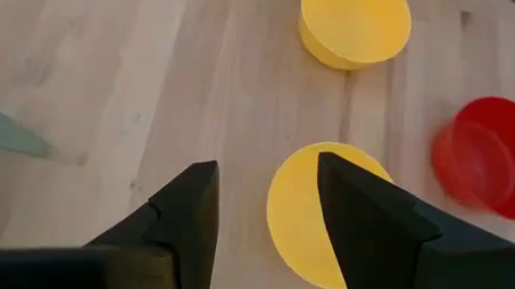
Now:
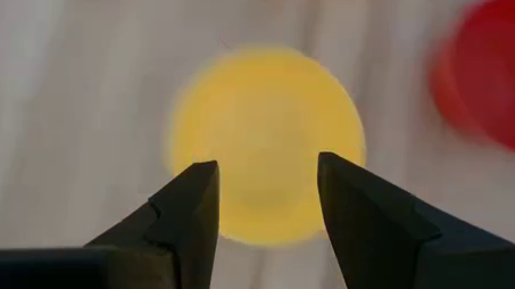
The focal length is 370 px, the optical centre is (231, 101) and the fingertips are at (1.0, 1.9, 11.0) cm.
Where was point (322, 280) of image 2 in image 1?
out of view
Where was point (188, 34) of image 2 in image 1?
[257, 124]
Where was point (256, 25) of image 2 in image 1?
[307, 119]
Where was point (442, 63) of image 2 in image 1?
[445, 150]
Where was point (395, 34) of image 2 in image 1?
[405, 128]
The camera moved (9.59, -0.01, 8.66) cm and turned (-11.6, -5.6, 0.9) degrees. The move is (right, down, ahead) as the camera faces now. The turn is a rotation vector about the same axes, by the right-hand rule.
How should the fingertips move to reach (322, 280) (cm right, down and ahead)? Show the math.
Match in image 1: out of view, so can't triangulate
Estimated depth ≈ 25.4 cm
Right of the camera = (x − centre x) × depth ÷ focal length = (322 − 231) × 25.4 ÷ 370 = 6.2 cm
Down from the camera = (y − centre y) × depth ÷ focal length = (280 − 101) × 25.4 ÷ 370 = 12.3 cm
Offset = (right, down, depth) − fingertips = (6.2, 12.3, 25.4) − (1.0, 1.9, 11.0) = (5.2, 10.4, 14.4) cm
Would the fingertips close on that exact spot? no
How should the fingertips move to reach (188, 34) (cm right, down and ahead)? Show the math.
Match in image 1: (257, 124)
Lens distortion: small
Without the rotation = (257, 124) rotated by (11.6, 5.6, -0.9) degrees = (294, 48)
Shift in x = 294 − 188 = 106 px
Pixels from centre = 294 − 231 = 63 px
Depth = (focal length × move right − pixels from centre × move ahead) ÷ shift = (370 × 9.59 − 63 × 8.66) ÷ 106 = (3548.3 − 545.58) ÷ 106 = 3002.72 ÷ 106 = 28.3 cm
Right of the camera = (x − centre x) × depth ÷ focal length = (188 − 231) × 28.3 ÷ 370 = -3.3 cm
Down from the camera = (y − centre y) × depth ÷ focal length = (34 − 101) × 28.3 ÷ 370 = -5.1 cm
Offset = (right, down, depth) − fingertips = (-3.3, -5.1, 28.3) − (1.0, 1.9, 11.0) = (-4.3, -7.0, 17.3) cm
Would the fingertips close on that exact spot? no
